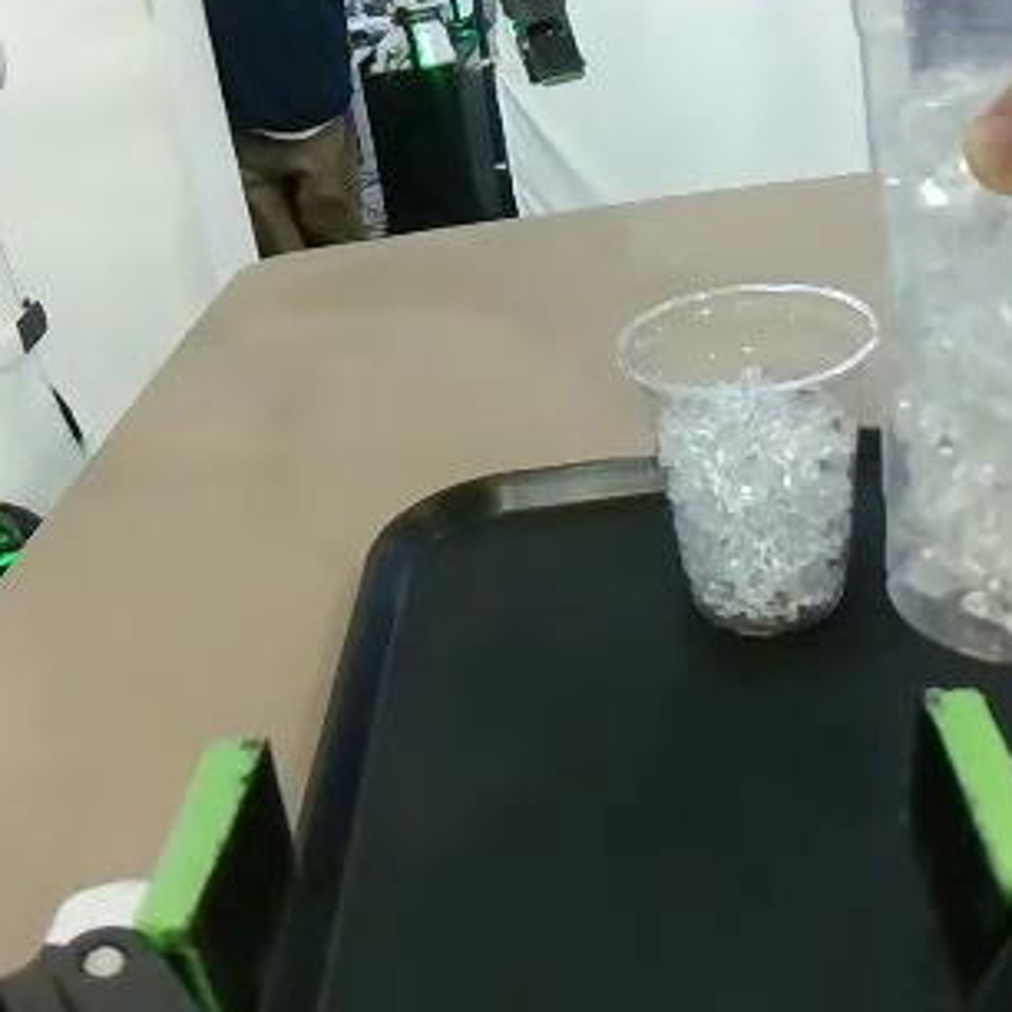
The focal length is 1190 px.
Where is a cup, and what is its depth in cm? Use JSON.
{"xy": [785, 418], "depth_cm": 37.6}
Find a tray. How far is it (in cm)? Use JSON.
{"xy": [610, 874], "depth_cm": 32.8}
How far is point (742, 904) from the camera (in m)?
0.308
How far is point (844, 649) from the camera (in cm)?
40.2
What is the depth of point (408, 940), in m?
0.314
